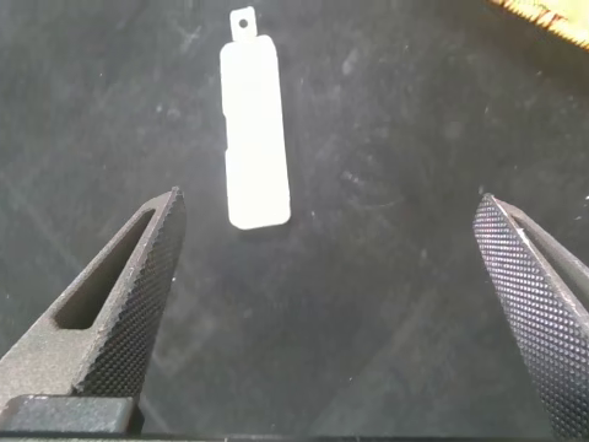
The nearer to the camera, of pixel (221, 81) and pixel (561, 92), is pixel (561, 92).
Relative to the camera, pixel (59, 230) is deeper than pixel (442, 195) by 5.6 centimeters.
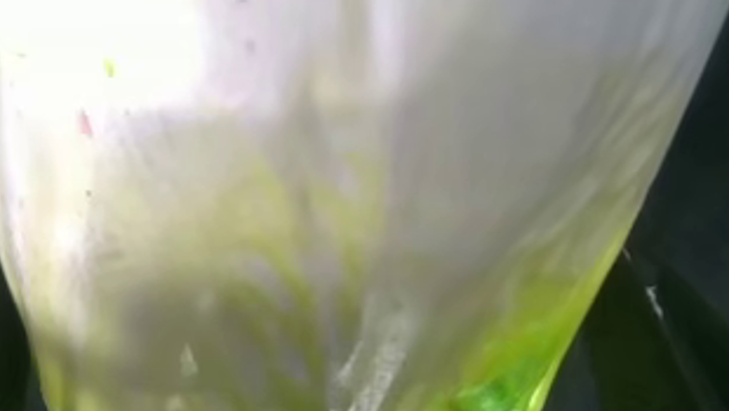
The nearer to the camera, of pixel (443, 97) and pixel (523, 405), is pixel (443, 97).
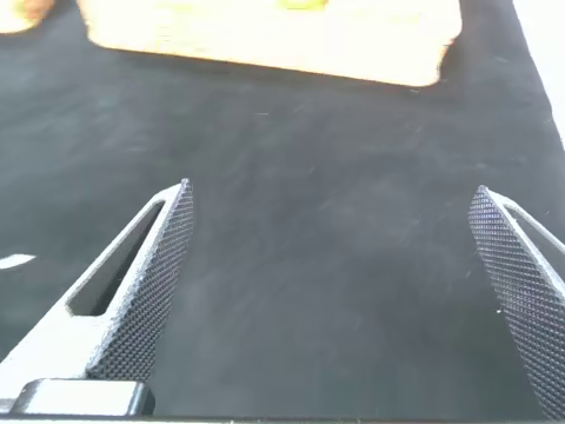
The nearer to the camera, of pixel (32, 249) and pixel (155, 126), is pixel (32, 249).
